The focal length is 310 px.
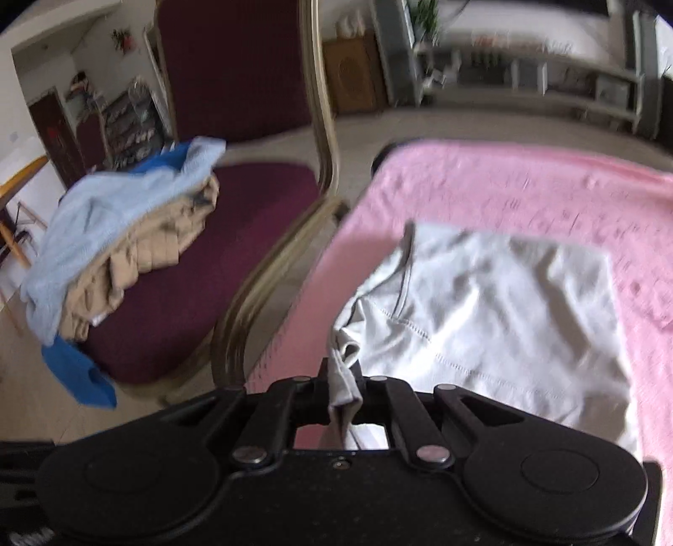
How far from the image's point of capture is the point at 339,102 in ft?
6.666

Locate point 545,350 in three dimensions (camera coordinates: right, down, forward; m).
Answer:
(0.151, 0.045, 0.195)

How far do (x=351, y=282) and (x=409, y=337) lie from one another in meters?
0.104

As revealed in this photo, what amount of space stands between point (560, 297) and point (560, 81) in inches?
94.63

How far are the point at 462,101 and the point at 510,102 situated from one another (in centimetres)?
36.3

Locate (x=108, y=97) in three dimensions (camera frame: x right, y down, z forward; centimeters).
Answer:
(-346.0, -284.9, 294.9)

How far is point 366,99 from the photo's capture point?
1.948m

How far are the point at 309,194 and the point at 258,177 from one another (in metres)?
0.083

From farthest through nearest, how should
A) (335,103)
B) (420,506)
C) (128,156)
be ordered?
(128,156) > (335,103) > (420,506)

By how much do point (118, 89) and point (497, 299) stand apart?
5.050 m

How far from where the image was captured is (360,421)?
0.312 feet

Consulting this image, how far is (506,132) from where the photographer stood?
1.470 metres

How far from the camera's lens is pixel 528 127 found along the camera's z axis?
1.509m

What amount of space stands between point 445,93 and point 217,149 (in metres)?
2.191

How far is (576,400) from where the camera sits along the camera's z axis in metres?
0.163

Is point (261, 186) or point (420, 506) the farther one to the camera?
point (261, 186)

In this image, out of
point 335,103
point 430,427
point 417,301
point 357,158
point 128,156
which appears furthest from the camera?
point 128,156

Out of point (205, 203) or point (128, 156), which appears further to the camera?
point (128, 156)

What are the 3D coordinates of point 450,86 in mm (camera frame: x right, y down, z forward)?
(766, -1456, 1798)

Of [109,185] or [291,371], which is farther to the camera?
[109,185]

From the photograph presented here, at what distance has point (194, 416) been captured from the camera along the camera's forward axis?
0.074 meters

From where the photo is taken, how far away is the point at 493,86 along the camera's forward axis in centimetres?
164.9

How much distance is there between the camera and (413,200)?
37.9cm
